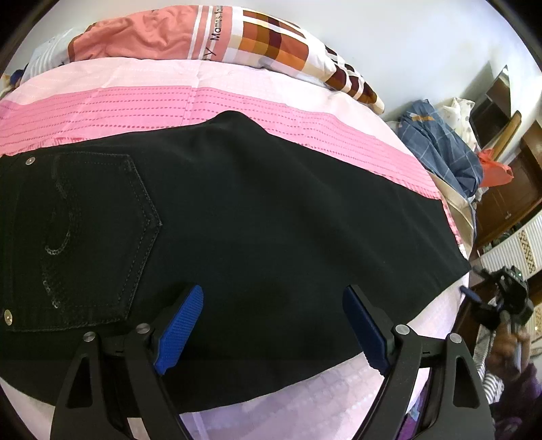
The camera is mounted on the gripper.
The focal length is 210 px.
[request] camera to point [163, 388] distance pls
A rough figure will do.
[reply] 0.04m
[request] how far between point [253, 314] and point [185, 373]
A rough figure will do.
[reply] 0.05m
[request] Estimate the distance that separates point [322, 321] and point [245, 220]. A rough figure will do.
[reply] 0.09m
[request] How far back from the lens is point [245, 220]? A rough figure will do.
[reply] 0.14m
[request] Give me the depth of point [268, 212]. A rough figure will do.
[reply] 0.15m
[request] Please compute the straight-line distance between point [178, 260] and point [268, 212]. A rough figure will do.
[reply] 0.07m
